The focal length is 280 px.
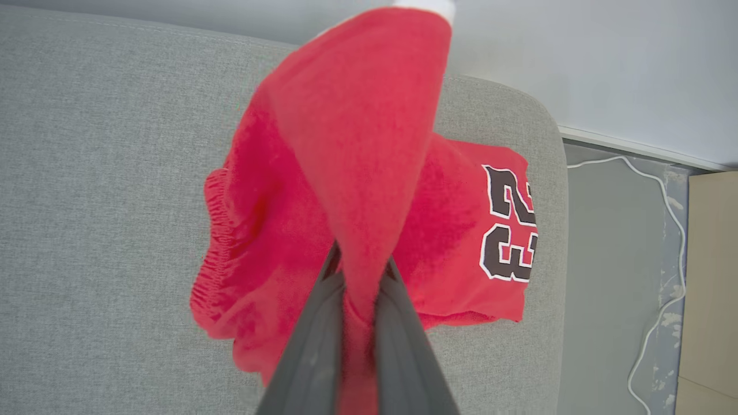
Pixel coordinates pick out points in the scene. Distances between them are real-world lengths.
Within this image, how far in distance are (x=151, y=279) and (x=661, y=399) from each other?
1111 mm

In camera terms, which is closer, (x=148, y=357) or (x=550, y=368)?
(x=148, y=357)

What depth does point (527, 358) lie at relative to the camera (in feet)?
0.854

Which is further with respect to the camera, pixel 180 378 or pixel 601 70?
pixel 601 70

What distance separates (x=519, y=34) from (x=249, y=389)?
426mm

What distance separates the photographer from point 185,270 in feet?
0.631

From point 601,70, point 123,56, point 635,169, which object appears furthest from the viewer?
point 635,169

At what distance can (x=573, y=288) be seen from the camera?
0.619 meters

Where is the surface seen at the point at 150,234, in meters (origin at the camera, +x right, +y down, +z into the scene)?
(-0.149, 0.018, 0.190)

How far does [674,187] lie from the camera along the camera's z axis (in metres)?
0.672

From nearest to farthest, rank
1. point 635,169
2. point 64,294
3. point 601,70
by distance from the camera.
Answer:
point 64,294 < point 601,70 < point 635,169

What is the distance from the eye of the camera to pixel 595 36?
0.956ft

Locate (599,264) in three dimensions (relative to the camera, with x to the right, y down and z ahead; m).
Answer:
(0.526, 0.125, 0.621)

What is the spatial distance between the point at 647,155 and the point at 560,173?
0.564 metres

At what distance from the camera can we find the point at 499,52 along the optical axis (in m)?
0.342

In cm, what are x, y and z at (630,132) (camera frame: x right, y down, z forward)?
(50.8, -14.7, 52.1)

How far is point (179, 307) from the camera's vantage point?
19.0 cm

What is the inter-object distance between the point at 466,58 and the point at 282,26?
9.10 inches

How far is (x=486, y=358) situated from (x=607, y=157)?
0.658m

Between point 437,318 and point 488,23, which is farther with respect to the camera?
point 488,23

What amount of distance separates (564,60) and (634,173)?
50.0 centimetres

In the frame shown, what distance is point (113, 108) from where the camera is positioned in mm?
194

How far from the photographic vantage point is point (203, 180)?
0.202 meters
